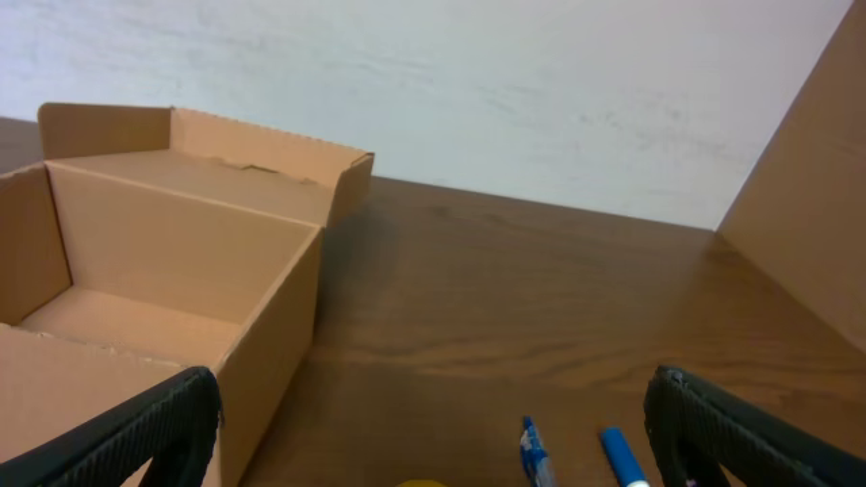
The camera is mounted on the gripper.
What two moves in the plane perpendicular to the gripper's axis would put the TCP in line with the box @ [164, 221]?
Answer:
left by 18.1 cm, then down by 3.9 cm
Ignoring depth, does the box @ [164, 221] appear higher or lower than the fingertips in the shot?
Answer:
higher
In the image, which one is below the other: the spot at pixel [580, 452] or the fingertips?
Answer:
the spot at pixel [580, 452]
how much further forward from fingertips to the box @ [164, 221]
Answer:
roughly 20.1 cm
